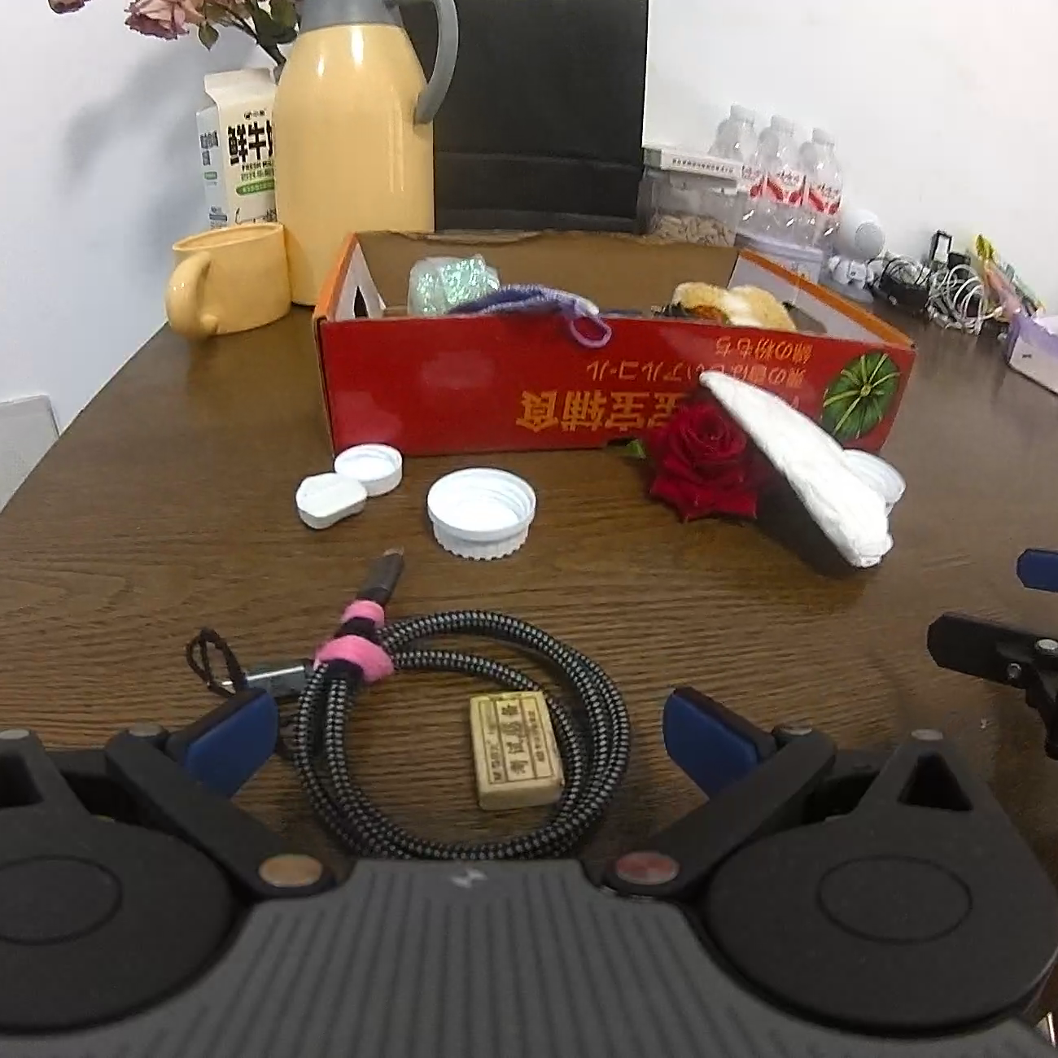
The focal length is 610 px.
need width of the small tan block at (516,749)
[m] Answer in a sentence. The true width of the small tan block at (516,749) is 0.023 meters.
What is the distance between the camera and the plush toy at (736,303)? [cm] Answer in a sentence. The plush toy at (736,303) appears at a camera distance of 33.8 centimeters.
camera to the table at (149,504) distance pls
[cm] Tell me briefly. The table at (149,504) sits 26.1 centimeters from the camera.
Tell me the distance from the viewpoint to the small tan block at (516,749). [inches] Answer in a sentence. Measured from the camera, the small tan block at (516,749) is 6.1 inches away.
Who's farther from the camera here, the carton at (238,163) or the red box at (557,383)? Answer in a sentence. Ranking the carton at (238,163) and the red box at (557,383) by depth, the farther comes out as the carton.
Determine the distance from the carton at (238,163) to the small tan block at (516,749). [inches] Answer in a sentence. The distance of the carton at (238,163) from the small tan block at (516,749) is about 21.9 inches.
